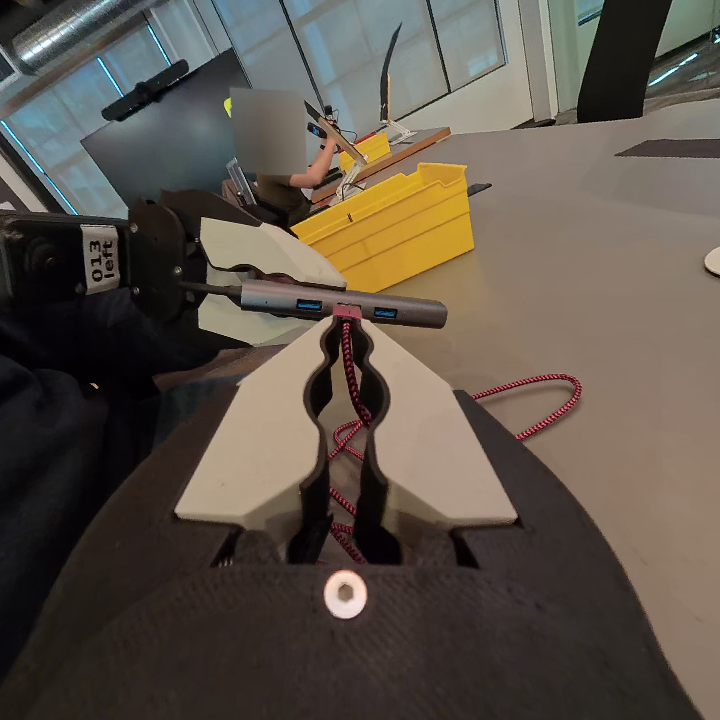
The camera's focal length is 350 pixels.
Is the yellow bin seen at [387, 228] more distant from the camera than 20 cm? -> yep
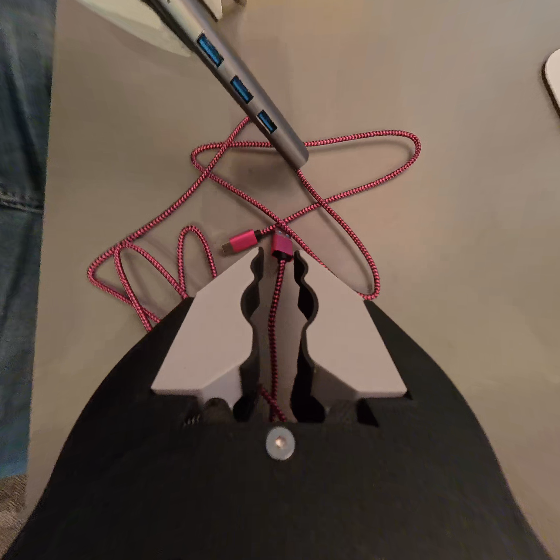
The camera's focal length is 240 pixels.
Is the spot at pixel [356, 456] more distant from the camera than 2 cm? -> yep
